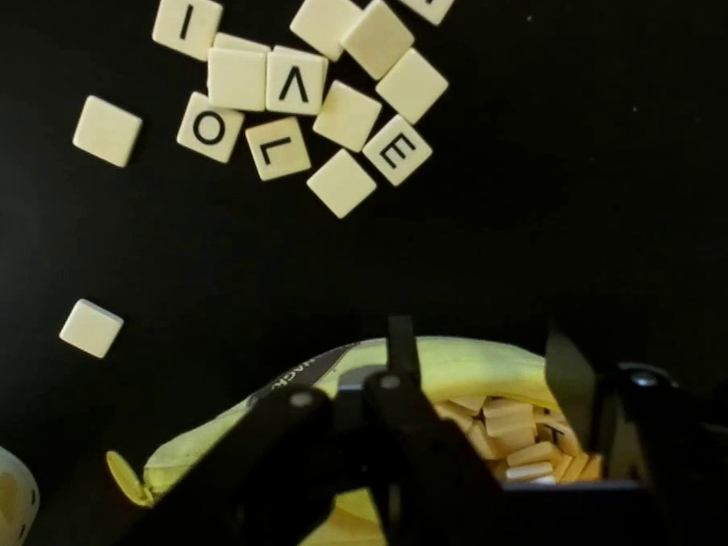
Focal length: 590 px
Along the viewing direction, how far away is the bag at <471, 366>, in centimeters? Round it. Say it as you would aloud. twenty-one centimetres
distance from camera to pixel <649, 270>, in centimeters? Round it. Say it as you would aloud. twenty-three centimetres
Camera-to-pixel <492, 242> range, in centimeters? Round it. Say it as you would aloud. twenty-three centimetres
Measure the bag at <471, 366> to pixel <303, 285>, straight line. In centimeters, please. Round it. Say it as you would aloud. seven centimetres
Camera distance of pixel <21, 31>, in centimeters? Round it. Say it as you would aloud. twenty centimetres
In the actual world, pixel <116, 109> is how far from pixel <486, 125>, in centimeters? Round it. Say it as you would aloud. thirteen centimetres
